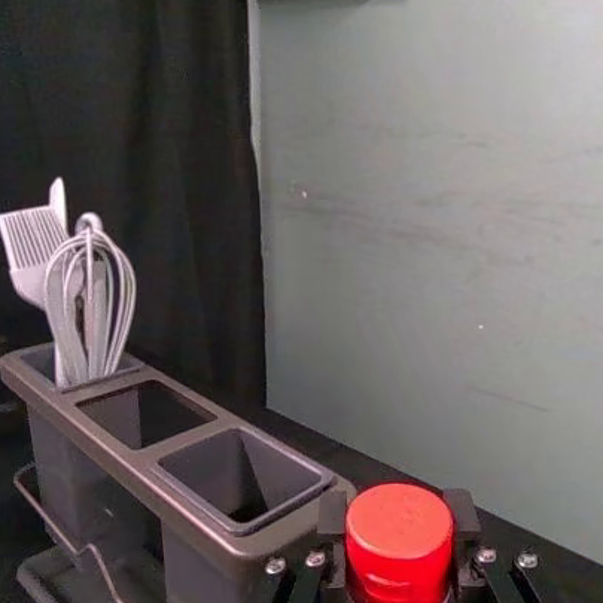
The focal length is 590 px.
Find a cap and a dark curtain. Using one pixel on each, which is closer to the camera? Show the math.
Cap: at (398, 548), depth ≈ 12.6 cm
Dark curtain: at (60, 73), depth ≈ 79.3 cm
Comparison: 12.6 < 79.3
Closer to the camera: cap
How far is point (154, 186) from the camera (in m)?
0.916
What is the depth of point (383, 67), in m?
0.795
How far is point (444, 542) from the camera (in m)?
0.128
